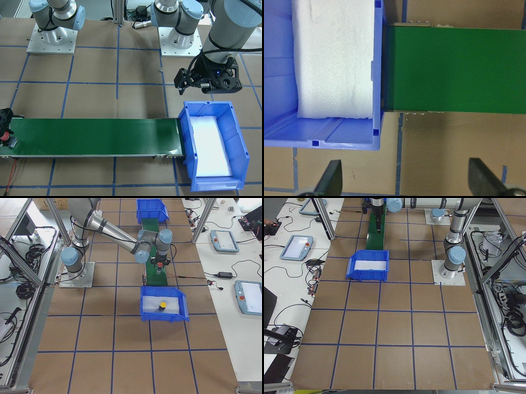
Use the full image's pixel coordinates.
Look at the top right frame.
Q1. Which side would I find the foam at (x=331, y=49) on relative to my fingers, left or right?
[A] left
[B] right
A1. [A]

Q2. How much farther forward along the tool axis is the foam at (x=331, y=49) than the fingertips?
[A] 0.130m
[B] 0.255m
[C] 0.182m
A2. [B]

